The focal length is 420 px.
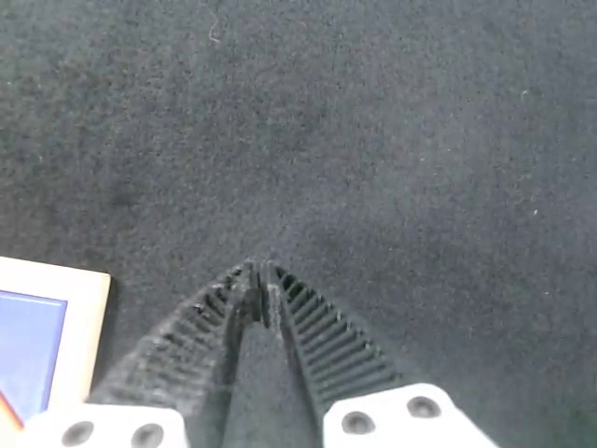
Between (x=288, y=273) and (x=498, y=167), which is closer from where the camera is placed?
(x=288, y=273)

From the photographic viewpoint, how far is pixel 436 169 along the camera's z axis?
16.7cm

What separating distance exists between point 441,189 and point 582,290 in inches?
2.63

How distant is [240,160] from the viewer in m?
0.163

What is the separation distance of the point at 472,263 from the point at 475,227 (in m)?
0.014

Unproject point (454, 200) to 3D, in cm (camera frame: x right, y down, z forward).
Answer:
(6.3, -0.7, 16.6)

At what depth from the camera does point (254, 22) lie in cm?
16.8

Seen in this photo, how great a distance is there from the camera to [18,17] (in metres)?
0.164

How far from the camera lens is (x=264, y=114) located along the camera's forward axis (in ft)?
0.542

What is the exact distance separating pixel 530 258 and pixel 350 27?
11.5 cm

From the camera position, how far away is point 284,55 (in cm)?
16.8

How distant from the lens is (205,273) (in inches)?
6.26

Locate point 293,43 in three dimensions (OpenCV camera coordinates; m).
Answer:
(0.000, -0.069, 0.168)

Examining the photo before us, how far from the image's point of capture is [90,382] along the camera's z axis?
0.498 ft

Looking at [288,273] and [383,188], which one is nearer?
[288,273]

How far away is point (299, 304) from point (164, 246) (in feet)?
0.235

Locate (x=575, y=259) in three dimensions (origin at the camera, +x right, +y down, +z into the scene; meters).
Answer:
(0.110, 0.016, 0.166)

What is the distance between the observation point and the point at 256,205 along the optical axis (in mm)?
162

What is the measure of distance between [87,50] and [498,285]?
182 millimetres

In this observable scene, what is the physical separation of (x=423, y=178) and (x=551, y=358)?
0.275 feet
